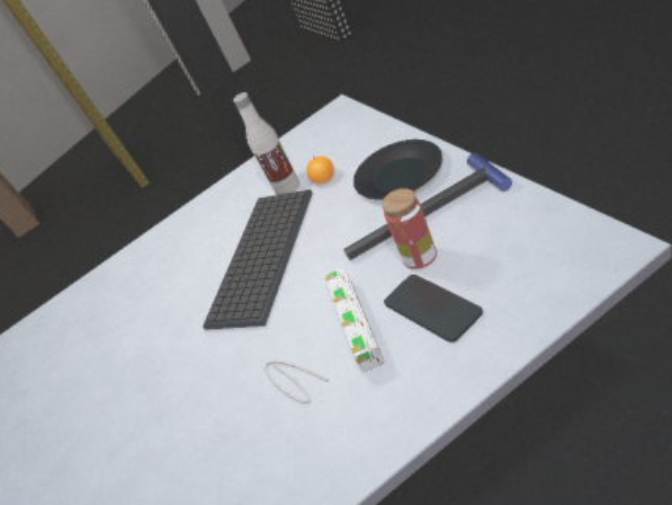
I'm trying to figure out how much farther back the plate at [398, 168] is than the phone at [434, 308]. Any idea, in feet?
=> 1.0 ft
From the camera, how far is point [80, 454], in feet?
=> 3.5 ft
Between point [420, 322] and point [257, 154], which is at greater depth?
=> Point [257, 154]
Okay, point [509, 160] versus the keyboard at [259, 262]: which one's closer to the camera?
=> The keyboard at [259, 262]
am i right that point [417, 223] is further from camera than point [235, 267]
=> No
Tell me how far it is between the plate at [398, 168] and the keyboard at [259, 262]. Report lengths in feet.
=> 1.1 ft
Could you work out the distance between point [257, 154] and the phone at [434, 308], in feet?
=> 1.8 ft
